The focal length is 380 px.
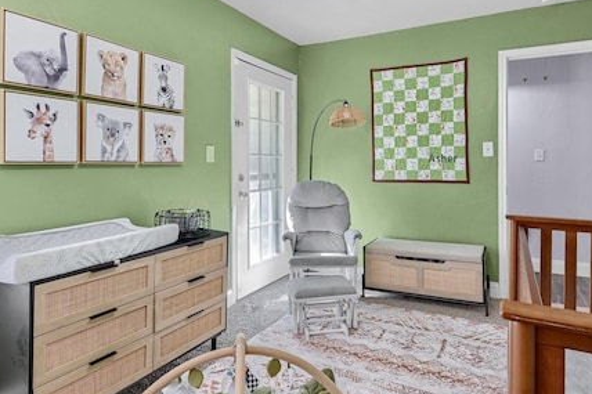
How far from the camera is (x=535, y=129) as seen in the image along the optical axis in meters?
4.09

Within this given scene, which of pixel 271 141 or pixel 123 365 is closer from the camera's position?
pixel 123 365

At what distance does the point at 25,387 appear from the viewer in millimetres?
1548

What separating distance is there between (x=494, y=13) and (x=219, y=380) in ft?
11.4

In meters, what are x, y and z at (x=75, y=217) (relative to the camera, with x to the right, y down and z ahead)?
(-1.16, 0.10, 2.13)

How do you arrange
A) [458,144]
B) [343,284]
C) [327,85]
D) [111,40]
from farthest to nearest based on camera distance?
1. [327,85]
2. [458,144]
3. [343,284]
4. [111,40]

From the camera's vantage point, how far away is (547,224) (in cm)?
189

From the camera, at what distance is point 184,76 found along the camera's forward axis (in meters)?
2.69

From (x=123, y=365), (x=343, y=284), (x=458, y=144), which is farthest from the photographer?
(x=458, y=144)

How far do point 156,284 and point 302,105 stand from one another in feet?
8.74

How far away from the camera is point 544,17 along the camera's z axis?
2.93 metres

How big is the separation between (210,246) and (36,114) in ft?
3.64

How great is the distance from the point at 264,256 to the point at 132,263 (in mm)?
1919

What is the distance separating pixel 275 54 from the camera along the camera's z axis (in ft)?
12.2

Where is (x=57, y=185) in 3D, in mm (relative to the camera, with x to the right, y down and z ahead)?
(-1203, -66, 2030)

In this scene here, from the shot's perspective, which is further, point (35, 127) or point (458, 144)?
point (458, 144)

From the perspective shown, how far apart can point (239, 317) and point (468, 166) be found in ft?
7.58

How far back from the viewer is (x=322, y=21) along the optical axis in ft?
11.1

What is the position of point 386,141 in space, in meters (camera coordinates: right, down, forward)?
(0.90, -0.56, 3.69)

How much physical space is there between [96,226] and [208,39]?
5.23 feet

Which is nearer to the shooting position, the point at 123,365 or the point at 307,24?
the point at 123,365

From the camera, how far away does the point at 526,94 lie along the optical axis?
162 inches

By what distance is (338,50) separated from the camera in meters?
3.87
